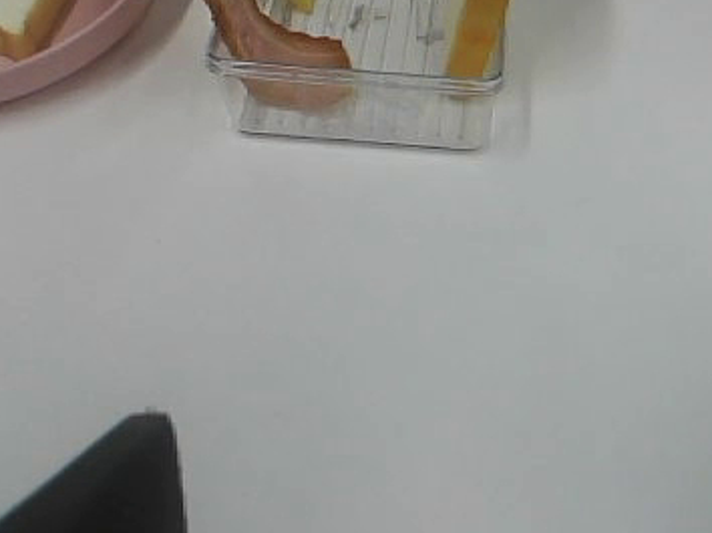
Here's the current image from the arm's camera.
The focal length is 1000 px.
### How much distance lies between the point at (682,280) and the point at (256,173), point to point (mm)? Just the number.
198

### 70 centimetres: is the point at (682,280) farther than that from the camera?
no

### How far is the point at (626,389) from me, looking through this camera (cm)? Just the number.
39.4

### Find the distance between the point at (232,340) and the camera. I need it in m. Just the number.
0.415

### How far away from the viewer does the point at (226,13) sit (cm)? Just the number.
45.0

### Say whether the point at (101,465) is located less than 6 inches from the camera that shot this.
yes

